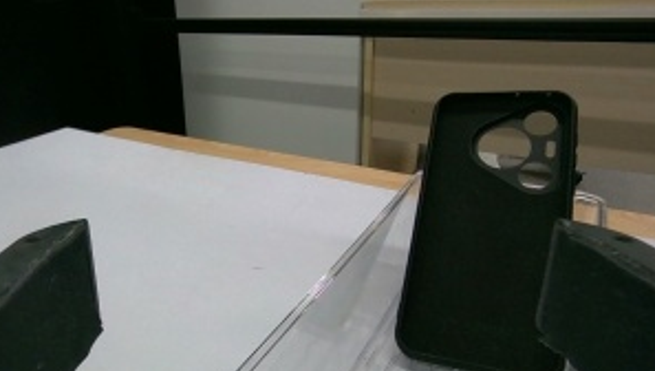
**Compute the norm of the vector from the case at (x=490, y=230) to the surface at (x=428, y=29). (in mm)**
It's about 911 mm.

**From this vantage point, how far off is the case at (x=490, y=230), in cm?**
I'd estimate 27.2 cm.

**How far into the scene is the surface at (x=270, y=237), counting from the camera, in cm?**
Close to 37.6 cm.

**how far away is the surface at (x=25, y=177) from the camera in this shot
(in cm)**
It's roughly 49.4 cm from the lens.

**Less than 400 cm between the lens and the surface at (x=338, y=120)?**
Yep

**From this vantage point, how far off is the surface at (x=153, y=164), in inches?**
I'd estimate 20.9 in.

